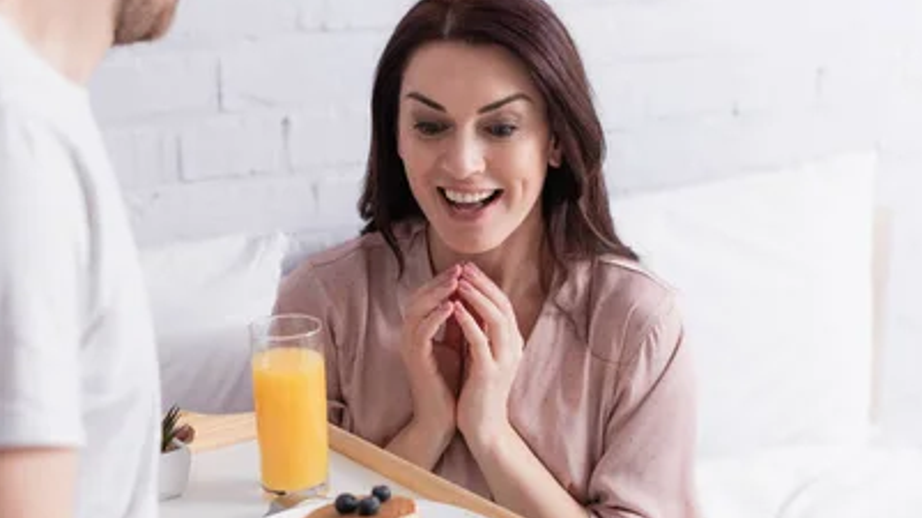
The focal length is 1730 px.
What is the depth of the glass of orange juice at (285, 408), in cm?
161.6
